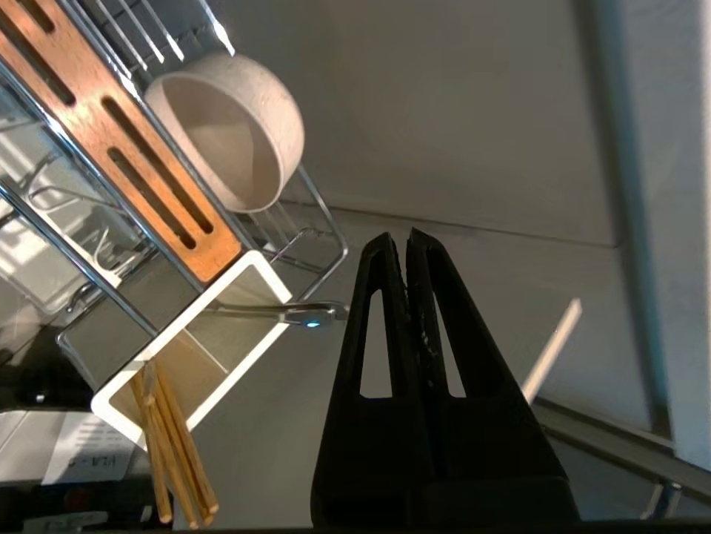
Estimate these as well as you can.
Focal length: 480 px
From the lens, the spoon at 286,312 is about 407 millimetres away.
As the crow flies, the point at 11,471 to the spoon at 286,312 is 473 millimetres.
Of the pair the point at 11,471 and the point at 209,287, the one farther out is the point at 11,471.
